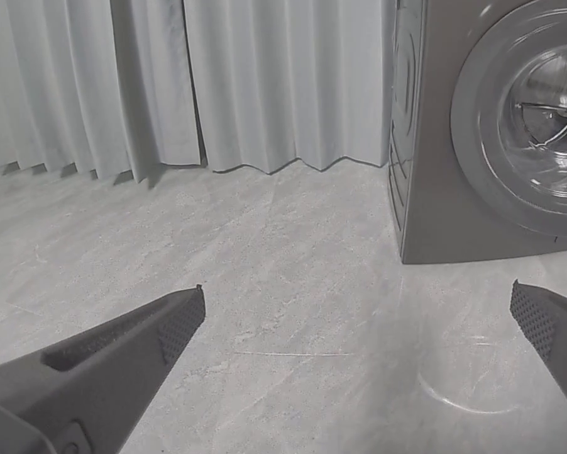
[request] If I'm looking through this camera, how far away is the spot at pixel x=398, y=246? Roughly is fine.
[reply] 92 cm
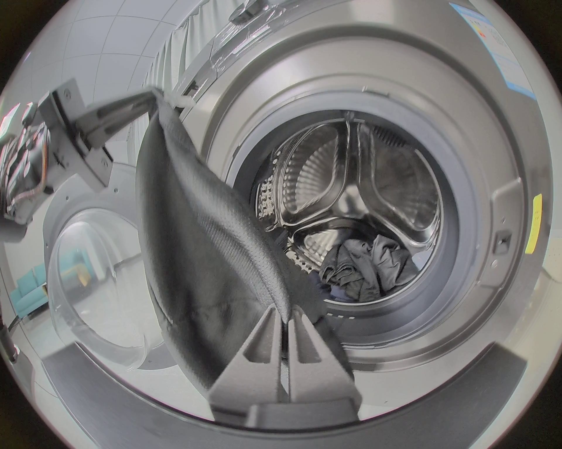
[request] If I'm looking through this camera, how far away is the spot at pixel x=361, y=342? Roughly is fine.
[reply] 16 cm
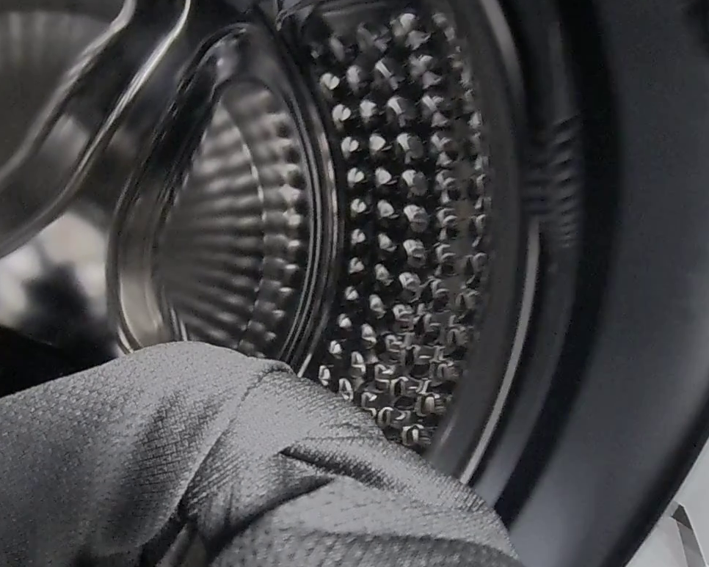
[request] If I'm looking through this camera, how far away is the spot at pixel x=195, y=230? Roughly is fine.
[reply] 26 cm
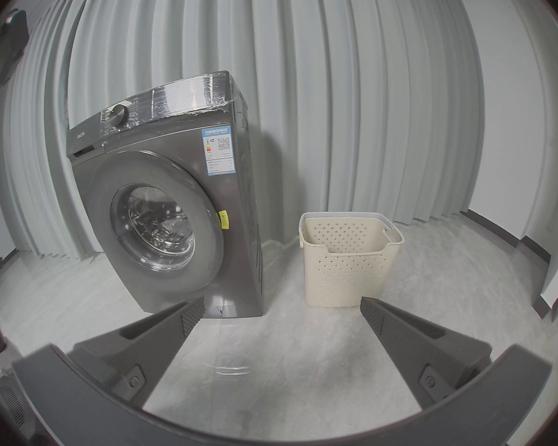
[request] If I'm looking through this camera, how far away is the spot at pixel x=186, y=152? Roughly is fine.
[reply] 34 cm
